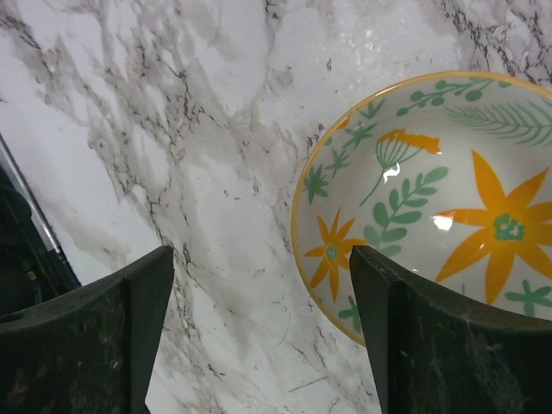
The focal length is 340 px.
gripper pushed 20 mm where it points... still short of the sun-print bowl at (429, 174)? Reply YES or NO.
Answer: YES
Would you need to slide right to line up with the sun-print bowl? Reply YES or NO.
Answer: YES
